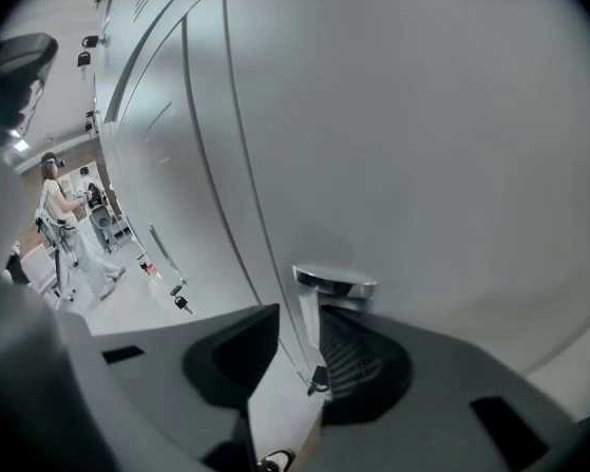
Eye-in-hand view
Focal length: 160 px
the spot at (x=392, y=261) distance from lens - 0.061m
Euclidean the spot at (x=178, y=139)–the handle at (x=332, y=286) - 0.139m
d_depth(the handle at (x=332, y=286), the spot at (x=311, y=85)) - 0.061m
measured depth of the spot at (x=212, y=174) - 0.083m
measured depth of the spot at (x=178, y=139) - 0.080m
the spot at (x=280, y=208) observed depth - 0.073m
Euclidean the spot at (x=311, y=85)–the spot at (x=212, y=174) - 0.070m
